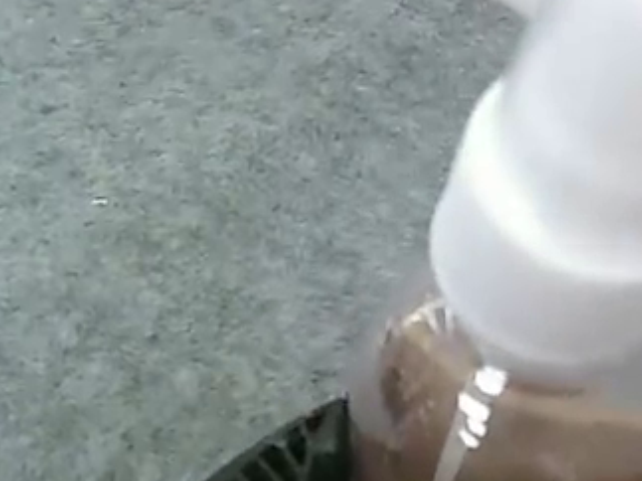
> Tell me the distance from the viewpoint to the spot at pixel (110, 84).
~29.2 cm.
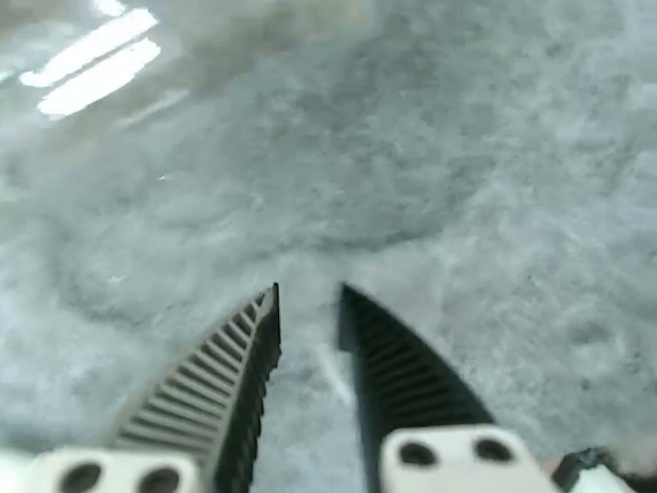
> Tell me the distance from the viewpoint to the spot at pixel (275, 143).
~13.4 cm.
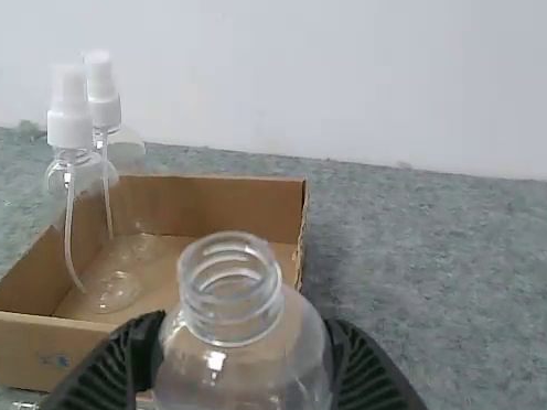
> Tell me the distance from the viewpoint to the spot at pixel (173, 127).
~51.9 cm.
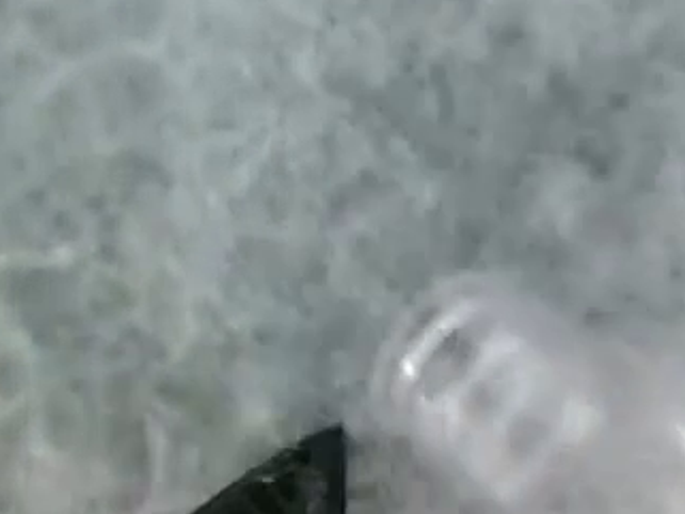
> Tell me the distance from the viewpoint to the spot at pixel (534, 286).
~11.7 cm.
